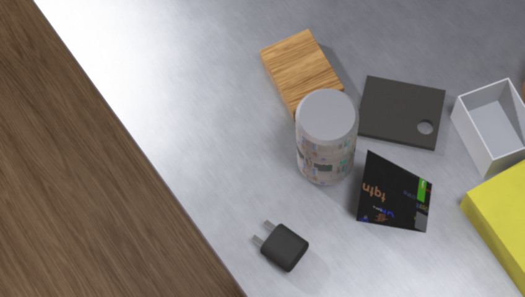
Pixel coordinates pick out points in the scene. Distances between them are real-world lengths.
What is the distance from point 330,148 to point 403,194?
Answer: 119 millimeters
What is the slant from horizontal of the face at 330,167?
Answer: 90°
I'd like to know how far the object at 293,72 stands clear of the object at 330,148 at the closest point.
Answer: 30 millimeters
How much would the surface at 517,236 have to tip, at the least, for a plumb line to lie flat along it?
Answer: 90°
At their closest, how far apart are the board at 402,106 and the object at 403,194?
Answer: 41 millimeters
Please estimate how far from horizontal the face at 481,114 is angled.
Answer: 0°
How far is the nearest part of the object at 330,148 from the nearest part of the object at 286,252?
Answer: 64 millimeters
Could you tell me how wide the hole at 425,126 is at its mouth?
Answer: 20 millimeters
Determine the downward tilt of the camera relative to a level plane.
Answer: 66°
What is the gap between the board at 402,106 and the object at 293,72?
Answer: 22 millimeters
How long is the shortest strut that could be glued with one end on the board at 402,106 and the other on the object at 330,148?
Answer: 14 millimeters
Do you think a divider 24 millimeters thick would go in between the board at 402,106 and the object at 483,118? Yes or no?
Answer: no
